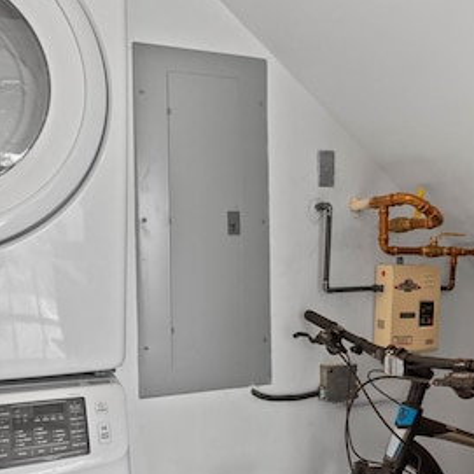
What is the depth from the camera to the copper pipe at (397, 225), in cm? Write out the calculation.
Edge pixels: (349, 204), (444, 220)
True size across the view ≈ 28.8 cm
Size in pixels = √((444 - 349)² + (220 - 204)²) = 96 px
Focal length ≈ 470 px
Distance from the camera = focal length × true size / size in pixels = 470 × 28.8 / 96 = 141.0 cm
